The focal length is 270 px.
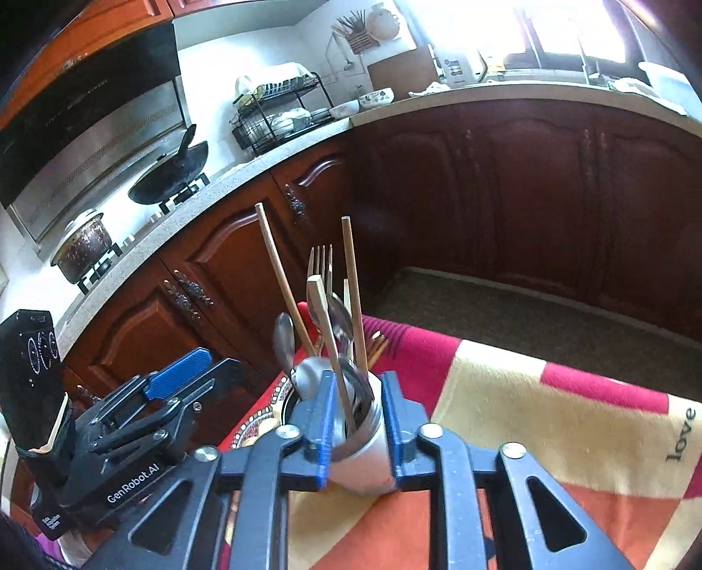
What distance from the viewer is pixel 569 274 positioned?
0.695 metres

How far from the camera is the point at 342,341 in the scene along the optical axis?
19.5 centimetres

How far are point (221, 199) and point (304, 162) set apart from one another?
30.4cm

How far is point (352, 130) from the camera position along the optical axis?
2.758 ft

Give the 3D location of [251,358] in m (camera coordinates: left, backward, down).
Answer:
(0.321, -0.803, 0.145)

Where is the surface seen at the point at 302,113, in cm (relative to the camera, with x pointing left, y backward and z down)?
(23.3, -99.3, -91.7)

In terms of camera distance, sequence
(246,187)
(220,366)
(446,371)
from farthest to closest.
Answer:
(246,187)
(446,371)
(220,366)

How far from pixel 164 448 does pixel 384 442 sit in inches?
5.94

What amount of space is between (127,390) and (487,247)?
1.027 metres

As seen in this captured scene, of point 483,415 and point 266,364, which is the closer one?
point 483,415

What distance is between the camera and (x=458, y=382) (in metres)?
0.256

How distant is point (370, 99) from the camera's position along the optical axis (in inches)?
34.91

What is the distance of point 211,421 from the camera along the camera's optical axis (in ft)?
2.392

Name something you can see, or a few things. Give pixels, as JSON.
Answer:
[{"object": "fork", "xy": [321, 268]}, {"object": "wooden-handled utensil", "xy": [327, 333]}]

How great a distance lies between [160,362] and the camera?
589mm

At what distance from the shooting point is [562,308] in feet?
2.593

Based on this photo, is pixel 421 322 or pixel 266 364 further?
pixel 421 322

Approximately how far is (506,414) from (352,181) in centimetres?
92.4
